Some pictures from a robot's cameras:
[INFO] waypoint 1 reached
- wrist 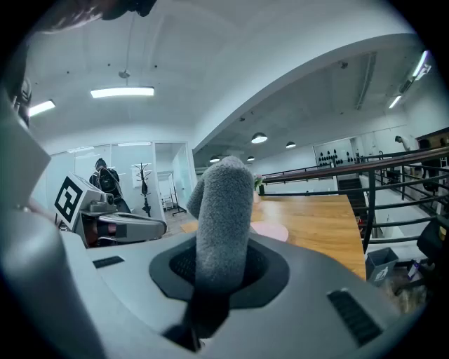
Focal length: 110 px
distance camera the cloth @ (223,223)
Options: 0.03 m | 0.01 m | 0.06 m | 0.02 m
0.06 m
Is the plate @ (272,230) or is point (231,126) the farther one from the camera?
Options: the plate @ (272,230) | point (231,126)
point (231,126)
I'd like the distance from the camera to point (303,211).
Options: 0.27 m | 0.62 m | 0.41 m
0.62 m
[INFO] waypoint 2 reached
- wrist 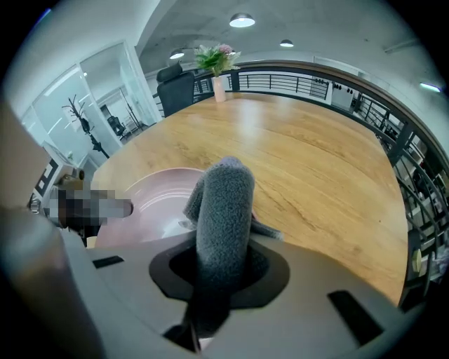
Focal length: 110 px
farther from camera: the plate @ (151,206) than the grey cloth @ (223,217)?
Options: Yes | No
Yes
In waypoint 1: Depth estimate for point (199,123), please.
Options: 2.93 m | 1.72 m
2.93 m
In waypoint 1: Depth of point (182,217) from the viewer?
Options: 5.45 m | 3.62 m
3.62 m
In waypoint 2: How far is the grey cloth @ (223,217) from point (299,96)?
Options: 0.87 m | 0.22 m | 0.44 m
0.87 m
